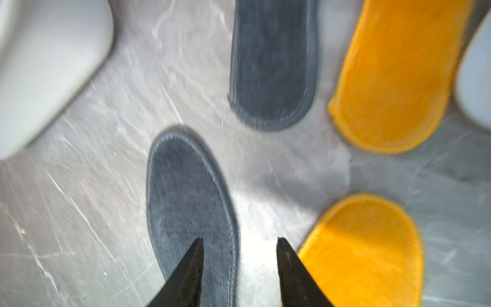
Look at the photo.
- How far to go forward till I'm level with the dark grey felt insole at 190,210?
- 0.051 m.
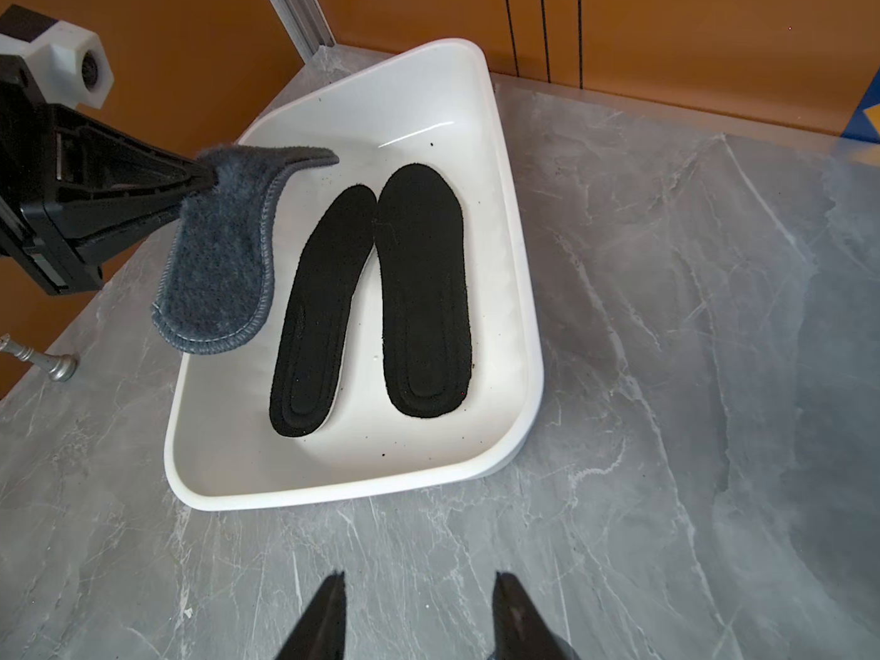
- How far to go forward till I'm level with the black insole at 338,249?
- 0.321 m.
